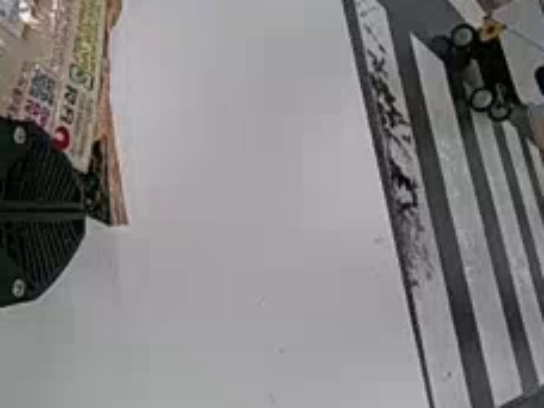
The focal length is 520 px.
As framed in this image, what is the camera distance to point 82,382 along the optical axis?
0.22m

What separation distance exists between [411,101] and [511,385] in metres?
1.73

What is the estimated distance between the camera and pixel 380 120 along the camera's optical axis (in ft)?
8.39

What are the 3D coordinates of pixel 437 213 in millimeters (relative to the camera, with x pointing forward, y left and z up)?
(2837, -887, -52)

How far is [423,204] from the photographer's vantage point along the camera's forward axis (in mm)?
2713

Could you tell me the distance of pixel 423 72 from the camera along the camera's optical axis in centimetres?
332.3

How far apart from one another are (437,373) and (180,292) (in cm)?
226.9

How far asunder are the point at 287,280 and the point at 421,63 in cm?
327.7

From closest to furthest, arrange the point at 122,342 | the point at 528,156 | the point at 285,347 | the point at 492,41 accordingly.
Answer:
1. the point at 122,342
2. the point at 285,347
3. the point at 492,41
4. the point at 528,156

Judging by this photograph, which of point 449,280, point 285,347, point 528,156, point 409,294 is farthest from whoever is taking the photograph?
point 528,156

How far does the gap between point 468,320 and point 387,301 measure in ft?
8.37

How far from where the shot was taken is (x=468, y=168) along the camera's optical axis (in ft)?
11.60

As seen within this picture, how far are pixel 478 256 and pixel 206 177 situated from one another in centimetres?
315.2

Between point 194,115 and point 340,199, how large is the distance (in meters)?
0.16

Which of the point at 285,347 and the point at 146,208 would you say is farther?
the point at 285,347

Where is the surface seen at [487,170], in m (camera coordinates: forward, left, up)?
(3.892, -1.581, 0.245)

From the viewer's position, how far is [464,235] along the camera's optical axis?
3077mm

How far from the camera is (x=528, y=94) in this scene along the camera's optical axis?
3.81m

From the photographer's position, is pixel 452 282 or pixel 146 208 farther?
pixel 452 282

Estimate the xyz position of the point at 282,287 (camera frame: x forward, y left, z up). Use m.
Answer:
(0.342, -0.007, -0.055)

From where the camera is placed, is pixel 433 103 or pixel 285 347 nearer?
pixel 285 347

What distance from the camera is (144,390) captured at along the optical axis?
0.24 meters

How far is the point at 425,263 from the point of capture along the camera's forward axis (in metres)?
2.52
